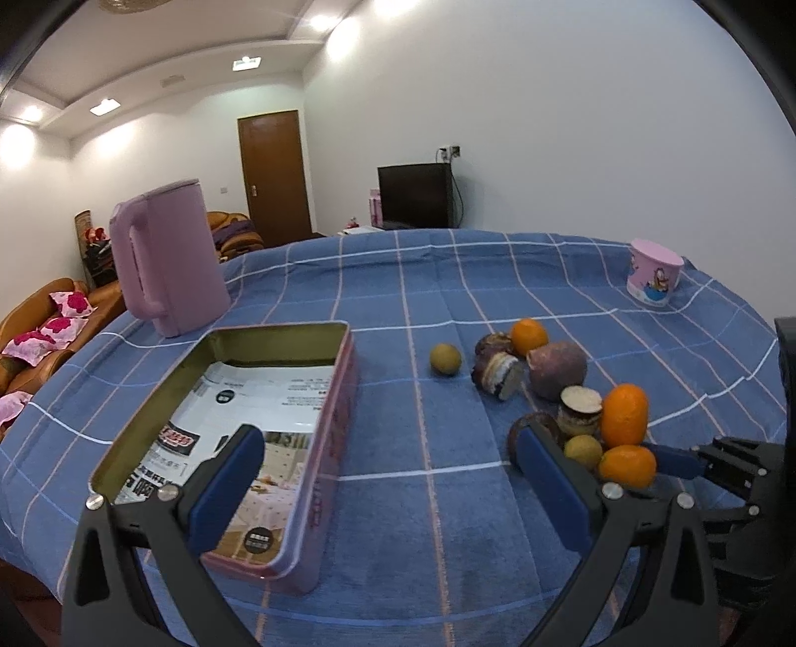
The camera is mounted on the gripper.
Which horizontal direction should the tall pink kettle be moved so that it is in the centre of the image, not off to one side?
right
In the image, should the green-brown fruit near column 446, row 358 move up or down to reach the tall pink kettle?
up
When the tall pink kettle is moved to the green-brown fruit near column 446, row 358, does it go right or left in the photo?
right
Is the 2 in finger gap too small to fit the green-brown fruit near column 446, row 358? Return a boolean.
false
